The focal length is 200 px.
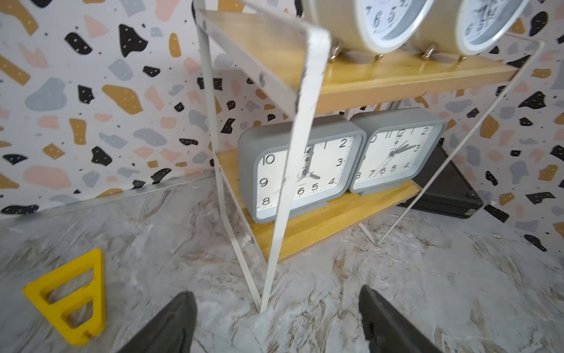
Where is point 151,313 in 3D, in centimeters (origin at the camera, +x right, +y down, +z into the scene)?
(-19.8, 19.5, 29.6)

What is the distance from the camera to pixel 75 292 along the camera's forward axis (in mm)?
288

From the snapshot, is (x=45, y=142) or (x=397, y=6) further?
(x=45, y=142)

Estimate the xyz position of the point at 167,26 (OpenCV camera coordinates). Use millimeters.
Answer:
(-189, -230, 341)

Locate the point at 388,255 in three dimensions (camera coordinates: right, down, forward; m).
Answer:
(0.223, 0.157, 0.428)

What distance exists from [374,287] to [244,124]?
445 millimetres

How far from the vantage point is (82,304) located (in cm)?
28.8

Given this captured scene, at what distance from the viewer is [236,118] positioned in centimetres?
50.9

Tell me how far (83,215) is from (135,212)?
92 millimetres

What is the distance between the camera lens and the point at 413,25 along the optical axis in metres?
0.141

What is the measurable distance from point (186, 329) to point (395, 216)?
1.768 ft

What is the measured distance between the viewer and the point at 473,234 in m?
0.507

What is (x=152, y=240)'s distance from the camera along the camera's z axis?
37.7 cm

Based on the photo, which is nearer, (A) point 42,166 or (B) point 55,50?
(B) point 55,50

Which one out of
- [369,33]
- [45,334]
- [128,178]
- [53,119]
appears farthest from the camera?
[128,178]

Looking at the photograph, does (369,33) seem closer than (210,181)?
Yes

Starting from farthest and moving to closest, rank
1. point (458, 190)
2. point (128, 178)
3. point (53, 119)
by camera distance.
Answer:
point (458, 190) → point (128, 178) → point (53, 119)

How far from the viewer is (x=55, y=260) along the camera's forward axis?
328 mm

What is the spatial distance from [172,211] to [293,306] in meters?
0.301

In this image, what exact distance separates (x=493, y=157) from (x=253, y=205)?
0.741 m

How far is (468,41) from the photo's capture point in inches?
6.80

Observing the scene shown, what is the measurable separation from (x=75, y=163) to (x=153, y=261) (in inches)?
9.38

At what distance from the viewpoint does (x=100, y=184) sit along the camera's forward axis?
0.430 metres
